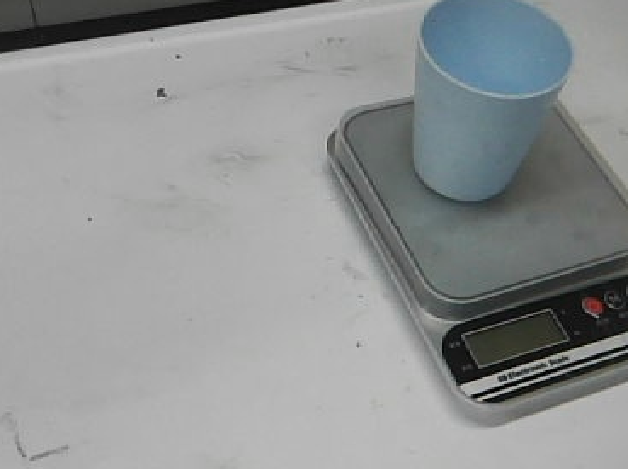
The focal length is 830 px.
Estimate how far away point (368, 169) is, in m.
0.46
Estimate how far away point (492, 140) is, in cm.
40.4
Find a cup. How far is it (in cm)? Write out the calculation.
Position in the image: (492, 58)
Edge pixels: (416, 64), (541, 127)
Span in pixels = √((541 - 416)² + (127 - 64)²) = 140 px
Physical span ≈ 6.8 cm
Distance = focal length × physical span / span in pixels = 830 × 6.8 / 140 = 40.3 cm
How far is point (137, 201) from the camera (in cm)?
47.0
